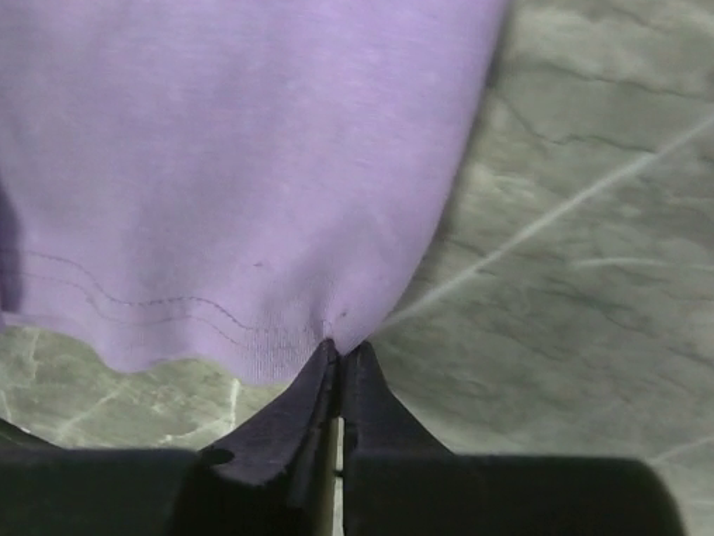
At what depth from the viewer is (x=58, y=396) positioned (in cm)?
19.4

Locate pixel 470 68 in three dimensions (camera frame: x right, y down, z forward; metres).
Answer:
(0.021, -0.038, 0.105)

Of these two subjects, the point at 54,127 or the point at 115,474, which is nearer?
the point at 115,474

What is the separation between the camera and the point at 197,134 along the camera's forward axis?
12.7 cm

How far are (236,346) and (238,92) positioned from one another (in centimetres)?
6.8

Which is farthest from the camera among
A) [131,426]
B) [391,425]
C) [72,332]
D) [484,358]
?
[131,426]

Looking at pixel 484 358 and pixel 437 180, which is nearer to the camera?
pixel 437 180

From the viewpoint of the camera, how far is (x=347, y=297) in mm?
137

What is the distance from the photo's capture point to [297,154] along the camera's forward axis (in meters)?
0.123

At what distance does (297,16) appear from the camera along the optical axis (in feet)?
0.357

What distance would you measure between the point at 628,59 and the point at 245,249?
3.66 inches

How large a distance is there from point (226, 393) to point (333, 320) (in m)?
0.053

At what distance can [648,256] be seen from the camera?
0.117m

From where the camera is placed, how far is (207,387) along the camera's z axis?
6.83 inches

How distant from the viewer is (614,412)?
141 millimetres

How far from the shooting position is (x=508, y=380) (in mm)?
143

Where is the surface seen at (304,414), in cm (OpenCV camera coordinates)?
(-0.9, 2.5, 9.3)

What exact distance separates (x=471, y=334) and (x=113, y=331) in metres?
0.100

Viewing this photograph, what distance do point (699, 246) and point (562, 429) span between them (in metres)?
0.061

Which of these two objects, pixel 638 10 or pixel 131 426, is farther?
pixel 131 426

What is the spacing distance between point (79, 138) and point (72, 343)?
75mm

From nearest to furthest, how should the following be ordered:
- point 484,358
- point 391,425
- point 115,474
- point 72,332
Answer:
1. point 115,474
2. point 391,425
3. point 484,358
4. point 72,332

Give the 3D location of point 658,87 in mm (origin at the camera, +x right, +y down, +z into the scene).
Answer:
(55, -33, 101)
